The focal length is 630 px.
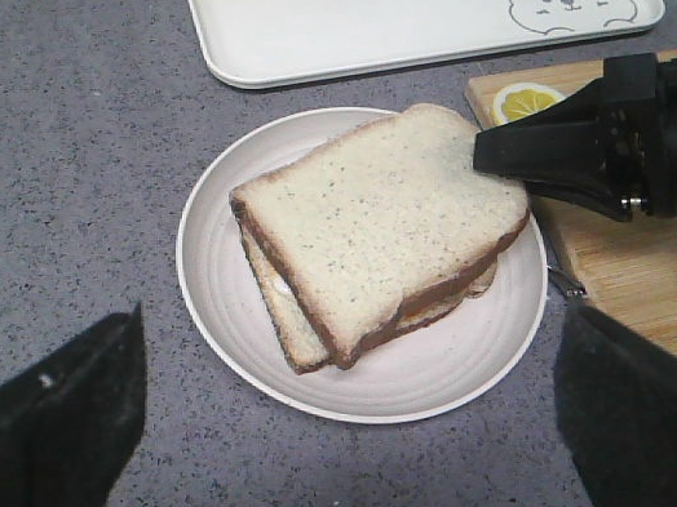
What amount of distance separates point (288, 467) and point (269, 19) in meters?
0.322

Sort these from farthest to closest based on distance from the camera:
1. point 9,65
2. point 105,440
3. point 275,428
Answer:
1. point 9,65
2. point 275,428
3. point 105,440

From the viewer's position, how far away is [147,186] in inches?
14.91

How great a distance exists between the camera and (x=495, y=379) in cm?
30.4

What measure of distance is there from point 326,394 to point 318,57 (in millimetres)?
251

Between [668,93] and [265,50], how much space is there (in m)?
0.282

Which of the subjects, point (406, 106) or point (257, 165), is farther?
point (406, 106)

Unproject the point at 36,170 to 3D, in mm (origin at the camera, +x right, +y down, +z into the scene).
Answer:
(-179, -49, 378)

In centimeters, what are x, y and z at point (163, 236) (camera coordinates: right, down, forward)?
(-9.9, -1.0, 36.1)

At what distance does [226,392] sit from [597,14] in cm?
41.5

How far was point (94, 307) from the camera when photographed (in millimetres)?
335

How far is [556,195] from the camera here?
0.335m

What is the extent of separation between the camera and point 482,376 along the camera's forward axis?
12.25 inches

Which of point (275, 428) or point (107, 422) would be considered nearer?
point (107, 422)

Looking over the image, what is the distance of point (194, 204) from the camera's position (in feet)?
1.127

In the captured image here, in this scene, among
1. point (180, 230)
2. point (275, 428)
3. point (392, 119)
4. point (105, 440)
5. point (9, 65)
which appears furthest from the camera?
point (9, 65)

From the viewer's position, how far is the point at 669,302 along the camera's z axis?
0.347m

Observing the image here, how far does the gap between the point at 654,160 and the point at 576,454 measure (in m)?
0.198

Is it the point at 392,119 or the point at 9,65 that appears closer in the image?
the point at 392,119

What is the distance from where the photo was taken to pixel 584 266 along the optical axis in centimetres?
35.4

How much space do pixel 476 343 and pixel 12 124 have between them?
30.9 cm

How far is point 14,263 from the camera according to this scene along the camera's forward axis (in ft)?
1.131

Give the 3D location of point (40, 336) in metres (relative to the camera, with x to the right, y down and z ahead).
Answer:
(-0.148, 0.041, 0.324)
